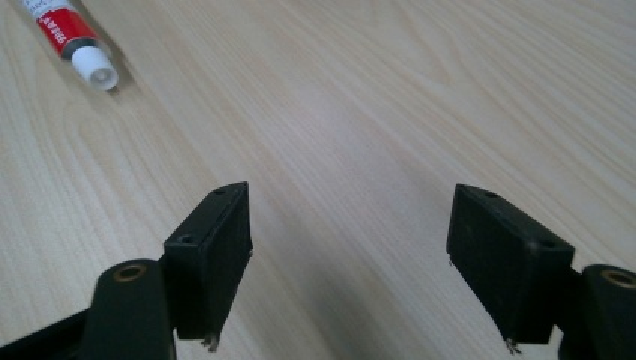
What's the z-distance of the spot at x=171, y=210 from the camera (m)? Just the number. 0.144
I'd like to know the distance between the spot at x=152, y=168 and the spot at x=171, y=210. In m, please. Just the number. 0.024
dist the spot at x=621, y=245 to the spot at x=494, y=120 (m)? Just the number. 0.081
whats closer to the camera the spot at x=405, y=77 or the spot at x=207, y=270 spot at x=207, y=270
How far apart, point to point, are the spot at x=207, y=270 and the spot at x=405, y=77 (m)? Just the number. 0.154
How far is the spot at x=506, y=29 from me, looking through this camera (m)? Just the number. 0.198
